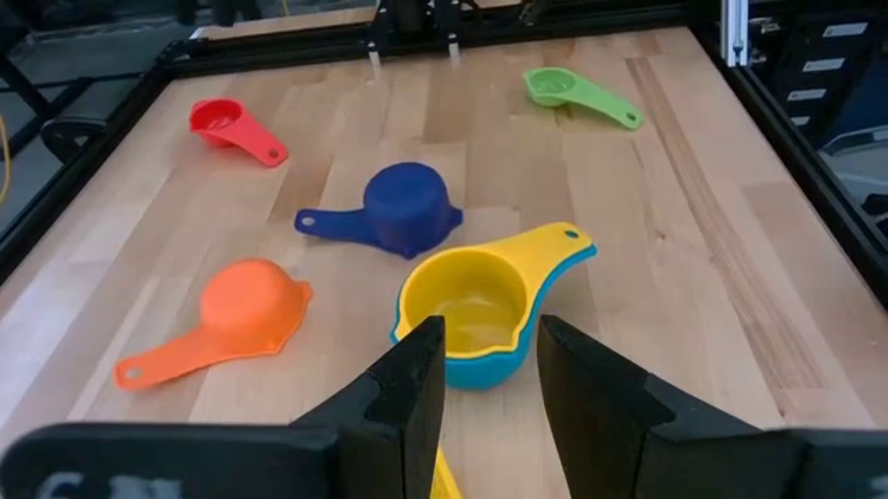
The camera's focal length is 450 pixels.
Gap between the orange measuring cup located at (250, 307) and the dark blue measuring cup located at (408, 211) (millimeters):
48
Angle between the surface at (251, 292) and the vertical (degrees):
82
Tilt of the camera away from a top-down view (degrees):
42
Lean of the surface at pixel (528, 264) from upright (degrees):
77
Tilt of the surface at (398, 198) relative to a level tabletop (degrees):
9
